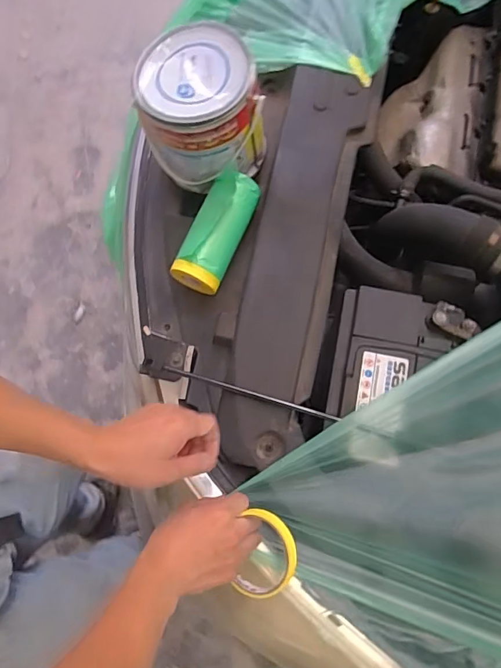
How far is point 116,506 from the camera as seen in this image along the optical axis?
1.244 meters

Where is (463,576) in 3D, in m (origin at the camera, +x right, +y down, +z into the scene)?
(0.226, 0.258, 0.490)

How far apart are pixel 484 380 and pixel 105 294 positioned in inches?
44.27

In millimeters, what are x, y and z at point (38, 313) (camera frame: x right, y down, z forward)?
(-632, -60, 1373)

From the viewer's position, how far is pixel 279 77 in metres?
0.732

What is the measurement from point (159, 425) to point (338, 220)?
387 mm

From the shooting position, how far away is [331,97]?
0.689m

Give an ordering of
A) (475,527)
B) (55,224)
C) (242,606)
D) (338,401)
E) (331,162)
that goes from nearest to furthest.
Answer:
(475,527) → (242,606) → (338,401) → (331,162) → (55,224)

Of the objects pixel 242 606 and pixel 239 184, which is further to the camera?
pixel 239 184

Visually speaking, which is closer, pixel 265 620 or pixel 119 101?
pixel 265 620

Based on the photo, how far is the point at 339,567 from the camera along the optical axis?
0.518 metres

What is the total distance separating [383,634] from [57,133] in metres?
1.621

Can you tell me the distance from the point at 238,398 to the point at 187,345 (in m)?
0.115

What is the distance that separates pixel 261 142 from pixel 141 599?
0.577 meters

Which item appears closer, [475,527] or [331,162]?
[475,527]

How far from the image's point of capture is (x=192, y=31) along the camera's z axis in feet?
1.925

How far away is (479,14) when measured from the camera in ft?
2.910

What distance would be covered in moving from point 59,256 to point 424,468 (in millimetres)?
1280

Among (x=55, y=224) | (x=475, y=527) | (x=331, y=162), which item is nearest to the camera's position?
(x=475, y=527)

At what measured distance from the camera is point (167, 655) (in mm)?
1172

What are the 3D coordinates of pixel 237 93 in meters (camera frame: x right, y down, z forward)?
(-0.016, -0.289, 0.553)

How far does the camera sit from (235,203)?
2.002 feet

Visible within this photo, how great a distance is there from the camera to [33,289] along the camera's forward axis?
1381mm
